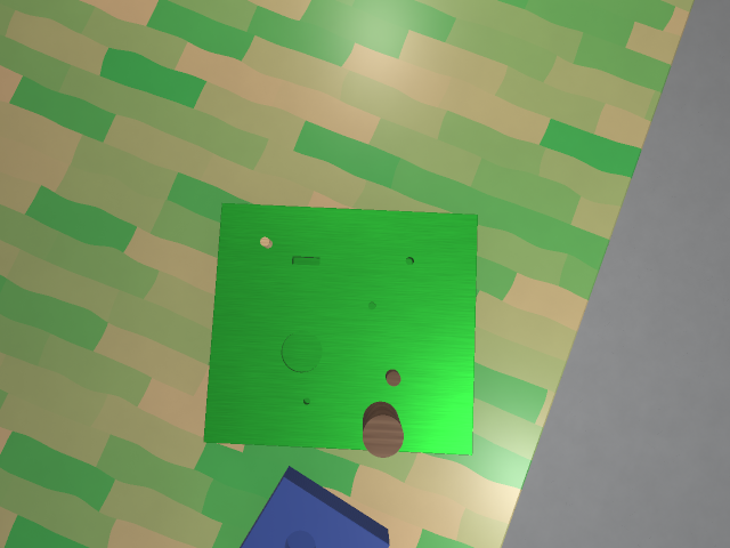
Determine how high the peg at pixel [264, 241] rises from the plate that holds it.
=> 1.0 cm
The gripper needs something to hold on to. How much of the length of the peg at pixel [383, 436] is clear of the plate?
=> 4.3 cm
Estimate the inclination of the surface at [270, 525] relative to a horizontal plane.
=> 0 degrees
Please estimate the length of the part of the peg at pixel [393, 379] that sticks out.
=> 1.4 cm
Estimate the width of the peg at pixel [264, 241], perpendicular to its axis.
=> 0.7 cm
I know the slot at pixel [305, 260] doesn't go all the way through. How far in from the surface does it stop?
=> 0.6 cm
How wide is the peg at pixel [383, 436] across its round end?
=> 2.7 cm
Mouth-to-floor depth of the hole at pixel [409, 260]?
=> 1.0 cm
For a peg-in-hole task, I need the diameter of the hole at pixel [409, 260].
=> 0.6 cm
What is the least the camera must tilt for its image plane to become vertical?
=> 85 degrees
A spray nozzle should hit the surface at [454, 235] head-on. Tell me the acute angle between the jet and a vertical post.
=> 0 degrees
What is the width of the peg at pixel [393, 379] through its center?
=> 1.0 cm
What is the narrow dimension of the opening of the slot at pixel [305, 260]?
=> 0.6 cm
